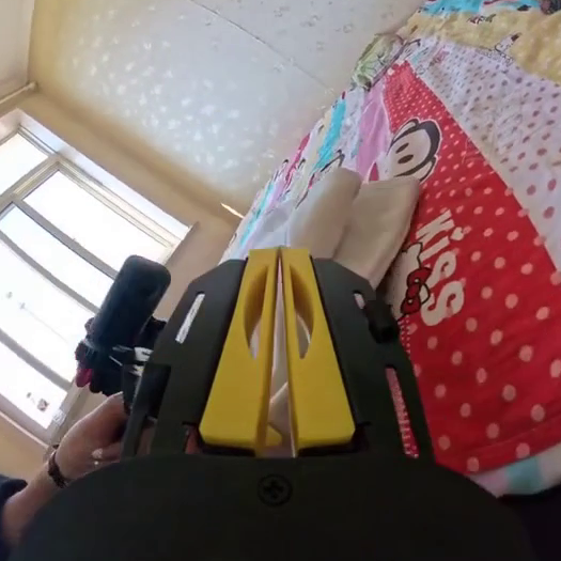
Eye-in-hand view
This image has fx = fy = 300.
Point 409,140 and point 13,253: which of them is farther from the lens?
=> point 13,253
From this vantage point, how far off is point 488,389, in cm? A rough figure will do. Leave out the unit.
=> 13
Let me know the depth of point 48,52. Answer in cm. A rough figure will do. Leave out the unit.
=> 151
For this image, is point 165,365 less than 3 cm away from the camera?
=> no
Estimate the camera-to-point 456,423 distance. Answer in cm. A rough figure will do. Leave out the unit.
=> 14
